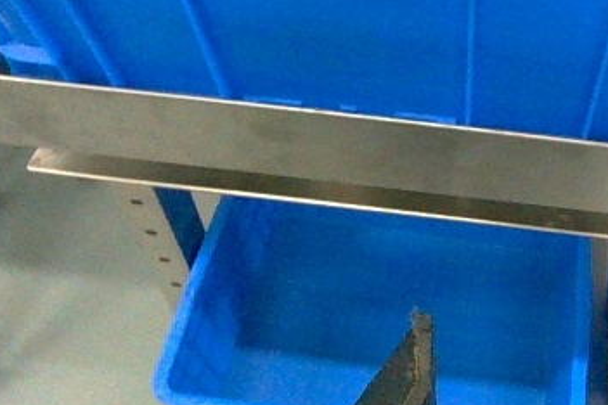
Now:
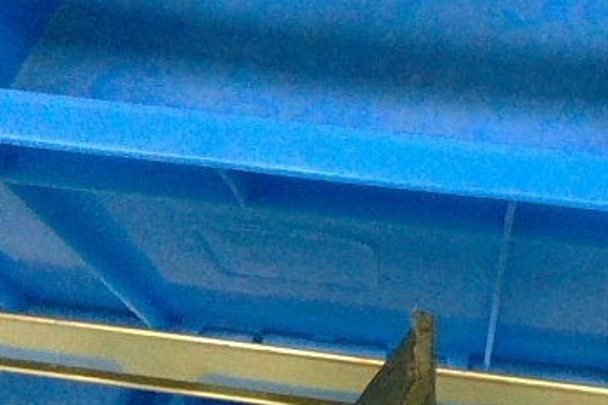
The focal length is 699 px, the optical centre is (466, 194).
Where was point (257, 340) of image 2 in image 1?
[302, 103]
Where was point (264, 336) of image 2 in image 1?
[307, 104]
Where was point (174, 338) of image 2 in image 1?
[241, 104]
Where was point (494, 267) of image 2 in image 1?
out of view
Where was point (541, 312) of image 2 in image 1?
[507, 43]
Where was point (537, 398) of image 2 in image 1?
[509, 153]
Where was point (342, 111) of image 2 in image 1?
out of view
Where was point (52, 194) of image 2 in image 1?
out of view
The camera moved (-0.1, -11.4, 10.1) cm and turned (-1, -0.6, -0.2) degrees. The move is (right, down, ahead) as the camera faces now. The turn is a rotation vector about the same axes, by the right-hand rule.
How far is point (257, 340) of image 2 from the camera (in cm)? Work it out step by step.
In image 1: (302, 103)
Lens distortion: small
With the camera's turn undone = (302, 103) rotated by (1, 0.6, 0.2) degrees = (310, 90)
Shift in y = 90 - 340 = -250 px
Pixels from centre = 90 - 194 = -104 px
Depth = (focal length × move down - pixels from centre × move ahead) / shift = (699 × (-11.4) - (-104) × 10.1) / (-250) = (-7968.6 - (-1050.4)) / (-250) = -6918.2 / (-250) = 27.7 cm
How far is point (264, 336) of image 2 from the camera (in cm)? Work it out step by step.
In image 1: (307, 104)
Lens distortion: small
With the camera's turn undone = (307, 104) rotated by (1, 0.6, 0.2) degrees = (315, 91)
Shift in y = 91 - 336 = -245 px
Pixels from centre = 91 - 194 = -103 px
Depth = (focal length × move down - pixels from centre × move ahead) / shift = (699 × (-11.4) - (-103) × 10.1) / (-245) = (-7968.6 - (-1040.3)) / (-245) = -6928.3 / (-245) = 28.3 cm
